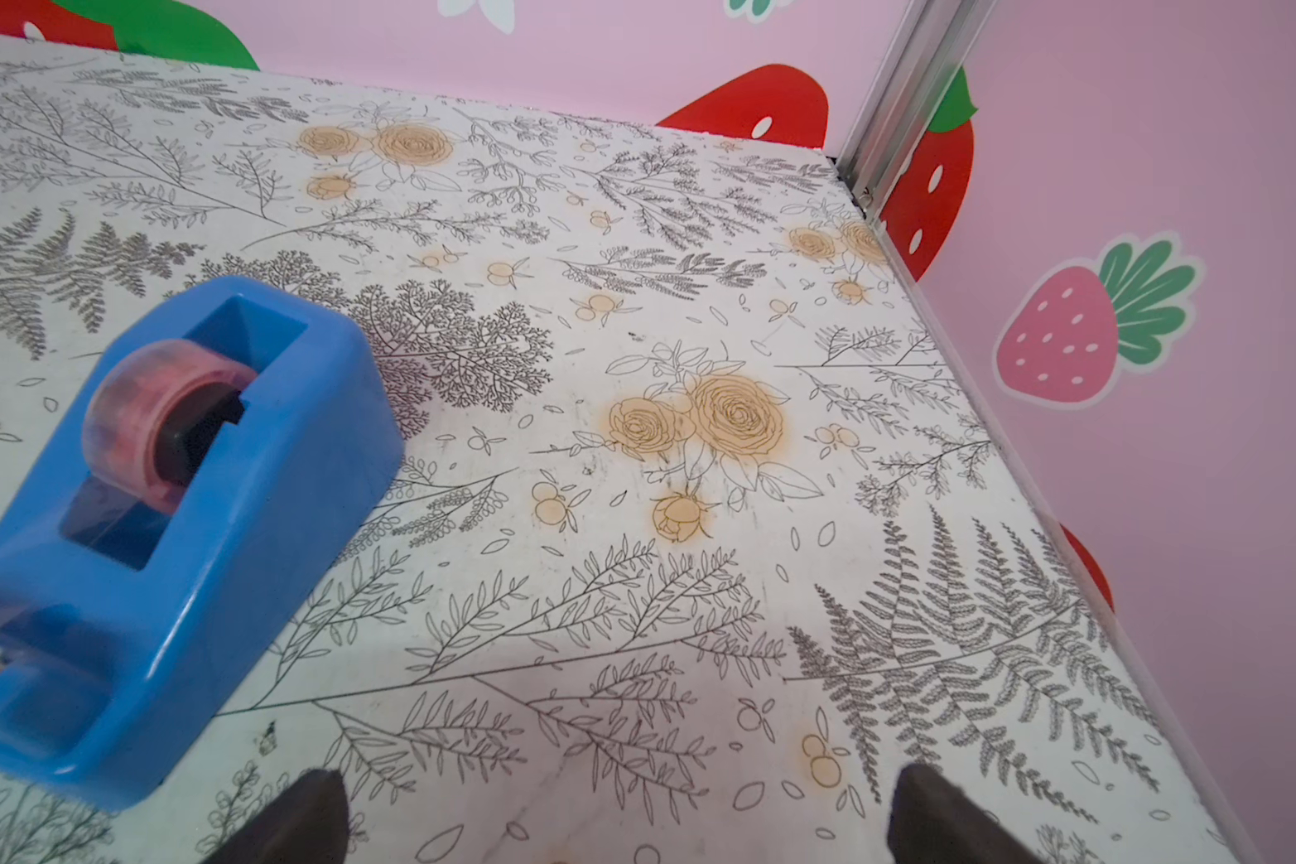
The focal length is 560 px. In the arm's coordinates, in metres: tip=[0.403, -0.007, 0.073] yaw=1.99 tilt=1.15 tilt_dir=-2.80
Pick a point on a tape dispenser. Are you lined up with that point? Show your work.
Tape dispenser: pixel (171, 533)
Spot straight below the gripper: (577, 856)
Gap right in the image ≈ -0.099 m
Gap up in the image ≈ 0.050 m
Image right, in the arm's axes = (cos(yaw), sin(yaw)) = (cos(1.99), sin(1.99)) = (-0.407, 0.913)
Image up, in the arm's axes = (-sin(yaw), cos(yaw)) = (-0.913, -0.407)
Move = gap right · image right + gap up · image up = -0.099 · (-0.407, 0.913) + 0.050 · (-0.913, -0.407) = (-0.005, -0.111) m
New position = tip + move = (0.403, -0.007) + (-0.005, -0.111) = (0.398, -0.118) m
Distance to move = √((-0.005)² + (-0.111)²) = 0.111 m
Lined up (within 0.02 m)? 0.111 ≥ 0.02, so no
